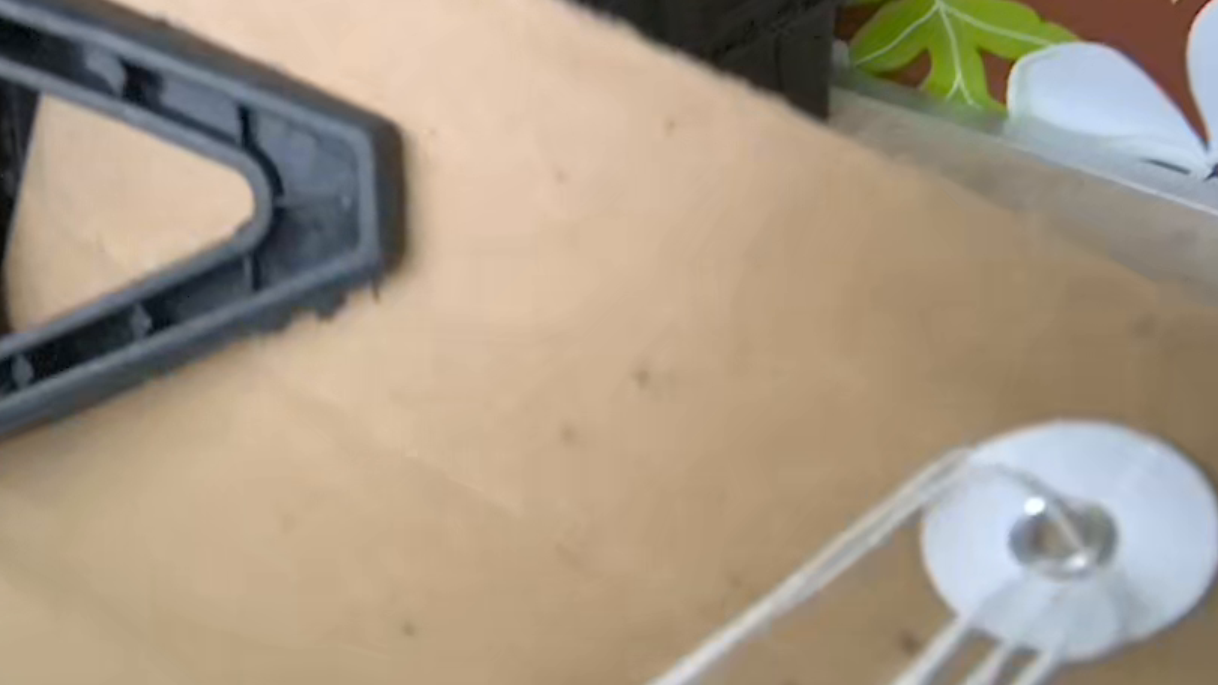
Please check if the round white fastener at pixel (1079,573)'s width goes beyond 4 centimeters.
No
